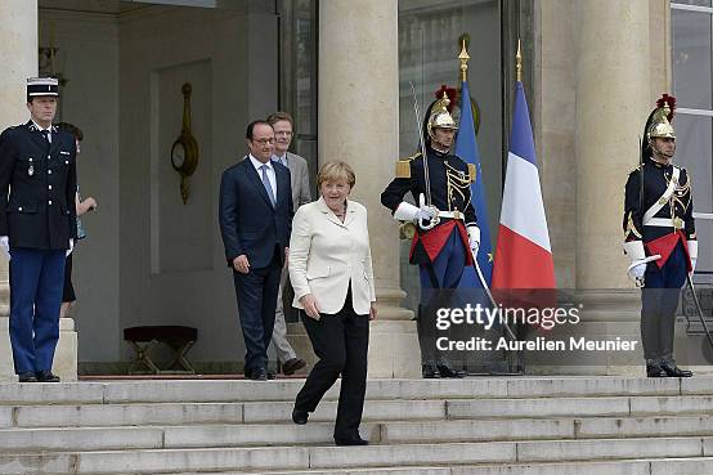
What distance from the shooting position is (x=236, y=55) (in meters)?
18.9

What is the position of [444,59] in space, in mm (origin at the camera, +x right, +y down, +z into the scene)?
(791, -1593, 18177)

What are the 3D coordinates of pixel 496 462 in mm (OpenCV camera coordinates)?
(840, 1355, 12189)

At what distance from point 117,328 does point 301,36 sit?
425 cm

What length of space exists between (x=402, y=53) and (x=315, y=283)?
6.66 m

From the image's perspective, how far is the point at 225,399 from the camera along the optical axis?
1238 cm

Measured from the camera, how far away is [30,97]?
40.9ft

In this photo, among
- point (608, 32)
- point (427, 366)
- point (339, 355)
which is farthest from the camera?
point (608, 32)

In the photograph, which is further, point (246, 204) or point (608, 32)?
point (608, 32)

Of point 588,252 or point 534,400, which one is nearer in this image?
point 534,400

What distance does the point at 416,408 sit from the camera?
12.7m

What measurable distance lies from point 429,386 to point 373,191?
2330mm

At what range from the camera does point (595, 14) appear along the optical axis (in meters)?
17.0

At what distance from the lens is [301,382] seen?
1255 centimetres

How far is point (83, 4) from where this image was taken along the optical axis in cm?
2046

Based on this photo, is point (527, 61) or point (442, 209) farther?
point (527, 61)

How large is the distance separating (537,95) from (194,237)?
154 inches

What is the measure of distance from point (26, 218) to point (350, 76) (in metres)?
3.42

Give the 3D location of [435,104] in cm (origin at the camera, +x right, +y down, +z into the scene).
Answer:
(57, -95, 1449)

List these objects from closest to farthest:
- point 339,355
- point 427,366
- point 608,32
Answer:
point 339,355
point 427,366
point 608,32

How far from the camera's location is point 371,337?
1480 cm

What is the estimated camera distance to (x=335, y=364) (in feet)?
38.2

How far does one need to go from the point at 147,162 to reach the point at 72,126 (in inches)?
32.5
